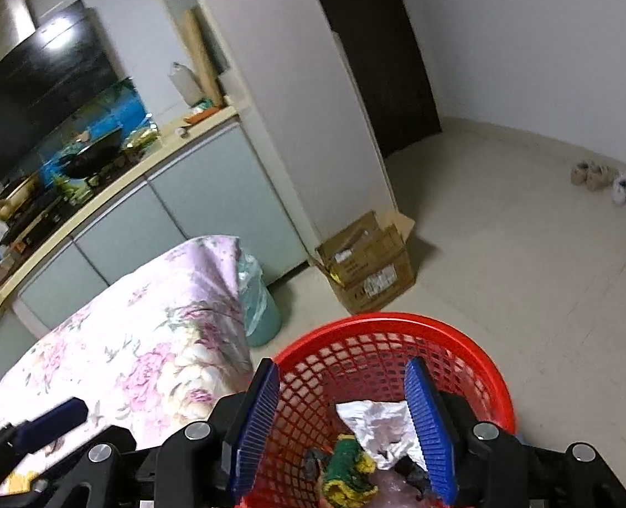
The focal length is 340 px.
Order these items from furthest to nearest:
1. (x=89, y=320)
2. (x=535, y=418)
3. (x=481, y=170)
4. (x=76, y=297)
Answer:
(x=481, y=170) > (x=76, y=297) > (x=535, y=418) > (x=89, y=320)

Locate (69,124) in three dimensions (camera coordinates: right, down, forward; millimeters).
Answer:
(-1204, -663, 1267)

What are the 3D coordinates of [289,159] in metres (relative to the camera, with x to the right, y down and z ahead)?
(-0.074, -0.284, 0.997)

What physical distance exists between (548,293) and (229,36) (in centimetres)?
123.1

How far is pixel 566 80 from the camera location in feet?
3.830

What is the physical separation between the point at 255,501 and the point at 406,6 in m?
2.440

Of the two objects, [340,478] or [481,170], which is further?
[481,170]

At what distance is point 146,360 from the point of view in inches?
12.78

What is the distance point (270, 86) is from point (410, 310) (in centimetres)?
84.3

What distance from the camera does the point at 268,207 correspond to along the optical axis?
1.326 meters

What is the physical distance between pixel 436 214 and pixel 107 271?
1.407m

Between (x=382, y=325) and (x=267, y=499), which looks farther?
(x=382, y=325)

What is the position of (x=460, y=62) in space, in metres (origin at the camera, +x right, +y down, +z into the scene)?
(0.863, -1.206, 1.711)

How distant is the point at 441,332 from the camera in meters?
0.235

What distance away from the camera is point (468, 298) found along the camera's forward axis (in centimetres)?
104.5

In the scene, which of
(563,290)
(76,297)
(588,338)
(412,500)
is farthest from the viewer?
(76,297)

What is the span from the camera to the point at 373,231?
114.7 centimetres

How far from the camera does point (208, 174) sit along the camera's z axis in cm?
117.1

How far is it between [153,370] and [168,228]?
971mm

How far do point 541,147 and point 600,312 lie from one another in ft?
3.890

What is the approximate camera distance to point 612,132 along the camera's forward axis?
1080 mm

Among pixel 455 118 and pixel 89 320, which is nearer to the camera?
pixel 89 320

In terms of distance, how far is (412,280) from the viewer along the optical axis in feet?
3.897
